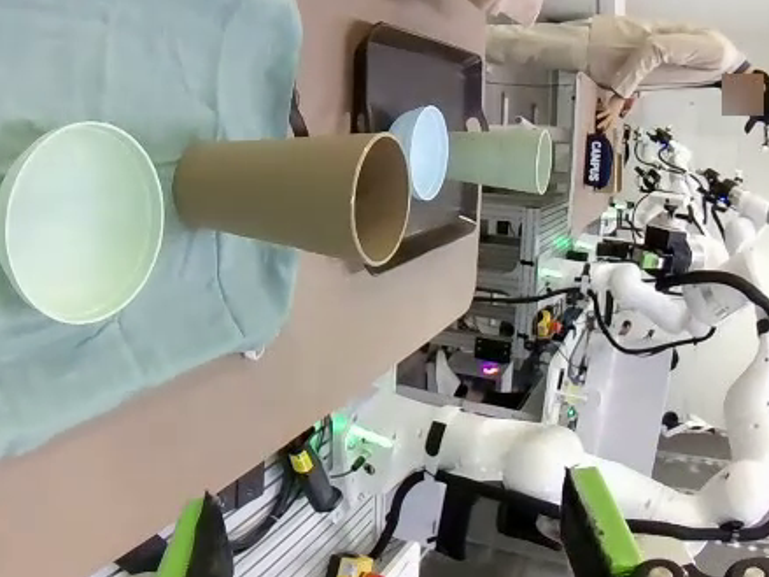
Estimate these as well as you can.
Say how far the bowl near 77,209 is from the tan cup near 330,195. around 16.0 cm
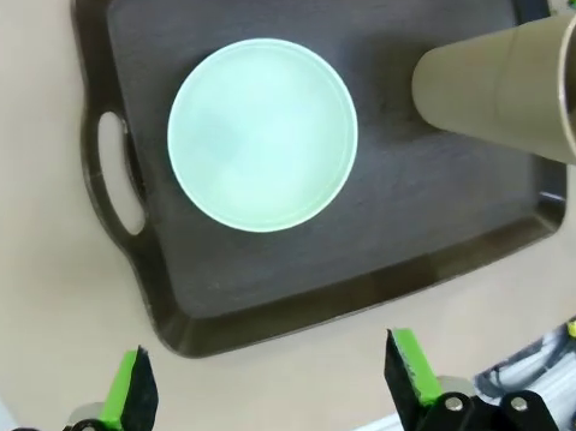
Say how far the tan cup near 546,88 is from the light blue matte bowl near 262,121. around 17.8 cm
